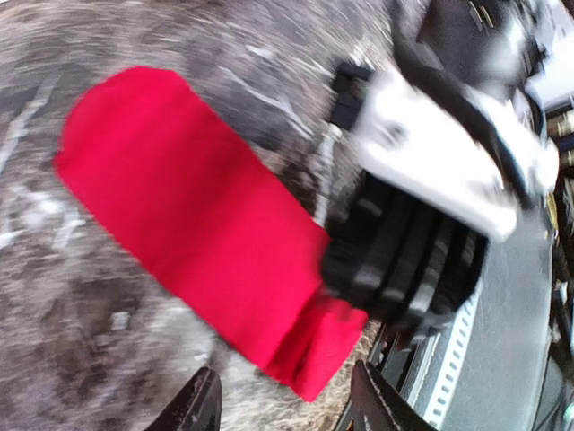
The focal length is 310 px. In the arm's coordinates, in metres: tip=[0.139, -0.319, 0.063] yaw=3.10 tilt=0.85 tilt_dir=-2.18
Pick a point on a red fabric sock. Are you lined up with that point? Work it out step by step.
Red fabric sock: at (164, 174)
Where the gripper would land if lowered vertically: (225, 353)
Offset right in the picture ≈ -0.033 m
Offset up in the picture ≈ 0.082 m
Picture right, in the arm's axes = (cos(yaw), sin(yaw)) = (cos(3.10), sin(3.10)) = (-0.999, 0.042)
Picture up, in the arm's axes = (-sin(yaw), cos(yaw)) = (-0.042, -0.999)
Move = offset right × picture right + offset up × picture up = -0.033 × (-0.999, 0.042) + 0.082 × (-0.042, -0.999) = (0.030, -0.083) m
New position = tip + move = (0.139, -0.319) + (0.030, -0.083) = (0.169, -0.402) m
Length of the move = √(0.030² + (-0.083)²) = 0.088 m
Lined up (within 0.02 m)? 0.088 ≥ 0.02, so no
